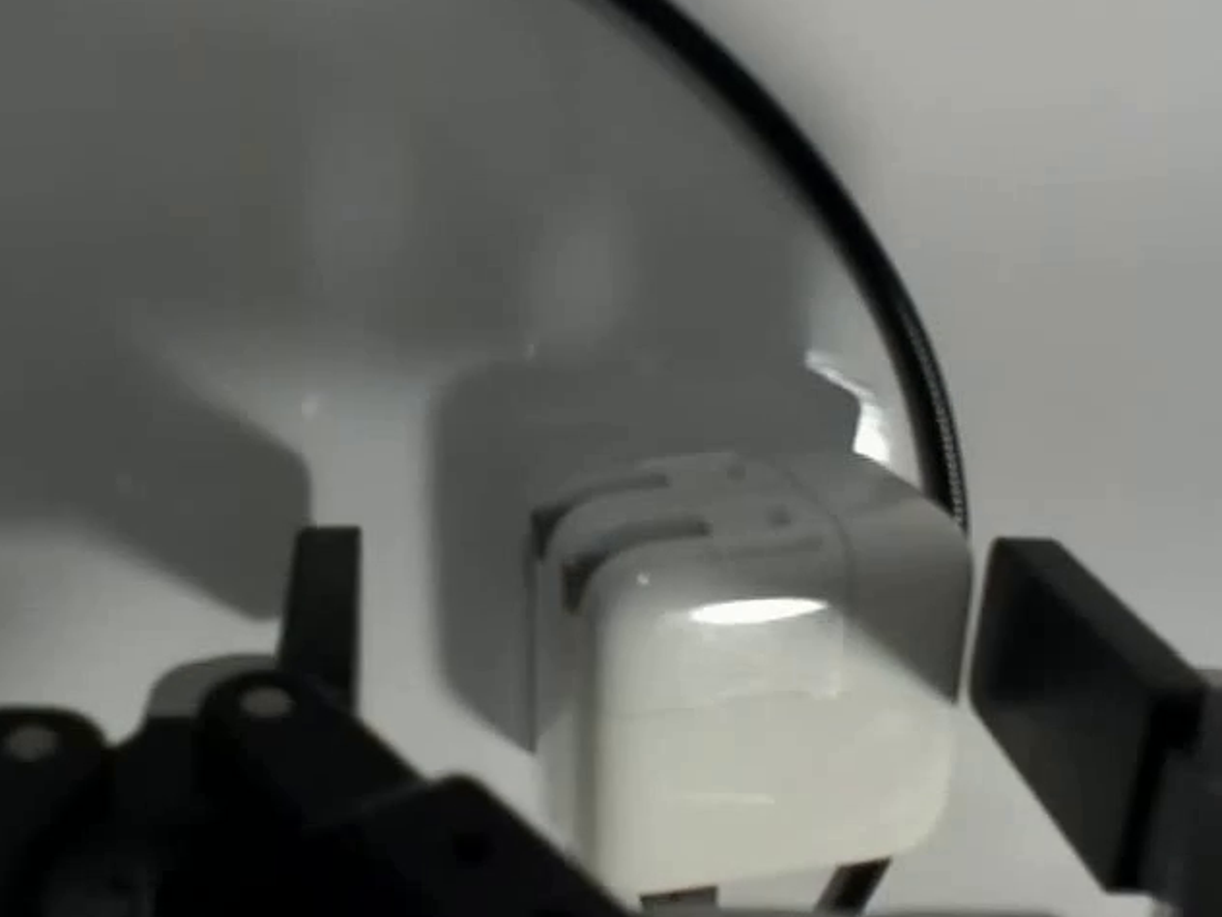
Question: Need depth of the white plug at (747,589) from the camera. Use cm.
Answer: 15.6

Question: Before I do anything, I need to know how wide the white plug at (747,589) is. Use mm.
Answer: 49

